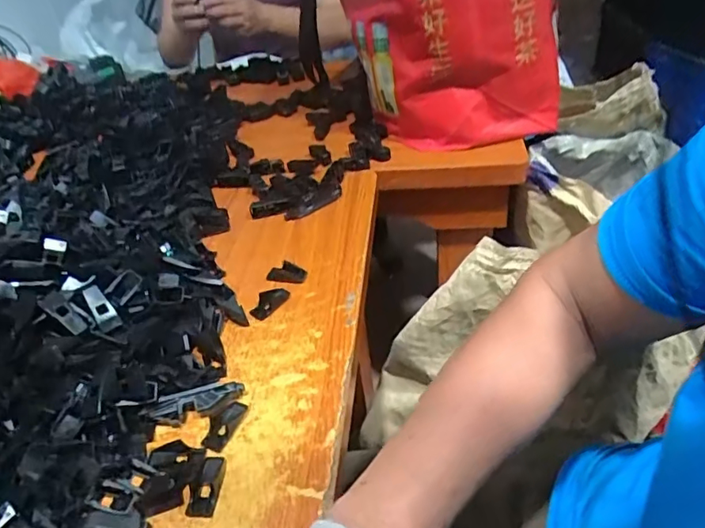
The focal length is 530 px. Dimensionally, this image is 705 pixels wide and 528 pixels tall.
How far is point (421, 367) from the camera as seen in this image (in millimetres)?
576

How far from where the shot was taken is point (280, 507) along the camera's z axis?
349 millimetres

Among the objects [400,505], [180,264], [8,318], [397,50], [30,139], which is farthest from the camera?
[30,139]

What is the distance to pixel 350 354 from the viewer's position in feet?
1.483

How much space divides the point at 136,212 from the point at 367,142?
34.3cm

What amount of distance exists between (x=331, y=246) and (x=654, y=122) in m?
0.732

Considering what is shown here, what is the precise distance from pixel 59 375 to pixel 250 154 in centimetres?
46.0

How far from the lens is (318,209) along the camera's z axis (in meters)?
0.647

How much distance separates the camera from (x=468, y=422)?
1.018ft

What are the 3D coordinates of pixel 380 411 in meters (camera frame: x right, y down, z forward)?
(0.034, 0.181, 0.647)

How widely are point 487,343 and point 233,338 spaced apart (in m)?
0.244

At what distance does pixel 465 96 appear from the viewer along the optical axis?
715 mm

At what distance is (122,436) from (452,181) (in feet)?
1.708

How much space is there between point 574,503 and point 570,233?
0.450m

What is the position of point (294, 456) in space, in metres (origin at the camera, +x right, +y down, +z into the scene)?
(-0.042, 0.139, 0.381)

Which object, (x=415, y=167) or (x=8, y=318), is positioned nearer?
(x=8, y=318)

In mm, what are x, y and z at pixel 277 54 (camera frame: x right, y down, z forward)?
(-193, -540, 1356)

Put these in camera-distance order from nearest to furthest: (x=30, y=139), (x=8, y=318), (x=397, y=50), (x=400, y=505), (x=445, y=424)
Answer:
(x=400, y=505)
(x=445, y=424)
(x=8, y=318)
(x=397, y=50)
(x=30, y=139)

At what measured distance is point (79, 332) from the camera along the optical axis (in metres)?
0.421

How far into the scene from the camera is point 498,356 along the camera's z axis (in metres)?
0.332

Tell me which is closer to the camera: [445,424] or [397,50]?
[445,424]

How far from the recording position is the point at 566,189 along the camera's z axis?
73.2cm

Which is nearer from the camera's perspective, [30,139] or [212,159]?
[212,159]
